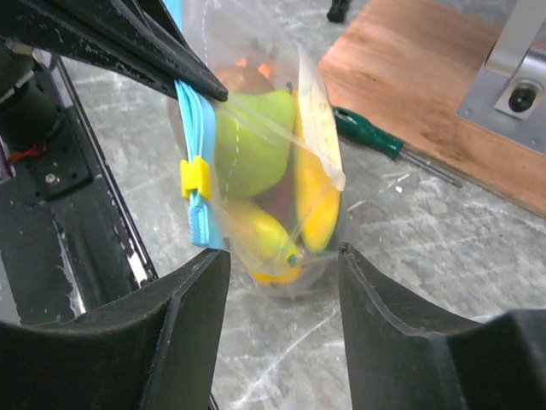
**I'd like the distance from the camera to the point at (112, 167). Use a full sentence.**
From where the picture was taken, the point at (112, 167) is about 42.4 centimetres away.

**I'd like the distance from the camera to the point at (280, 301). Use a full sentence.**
From where the picture was taken, the point at (280, 301) is about 34.5 centimetres away.

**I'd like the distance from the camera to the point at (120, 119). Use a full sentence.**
From where the picture was taken, the point at (120, 119) is about 45.2 centimetres away.

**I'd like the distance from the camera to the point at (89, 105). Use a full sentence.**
From where the picture was taken, the point at (89, 105) is about 46.5 centimetres away.

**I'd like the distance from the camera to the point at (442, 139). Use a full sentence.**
From where the picture was taken, the point at (442, 139) is about 38.9 centimetres away.

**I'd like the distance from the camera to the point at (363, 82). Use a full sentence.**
From where the picture was taken, the point at (363, 82) is about 42.9 centimetres away.

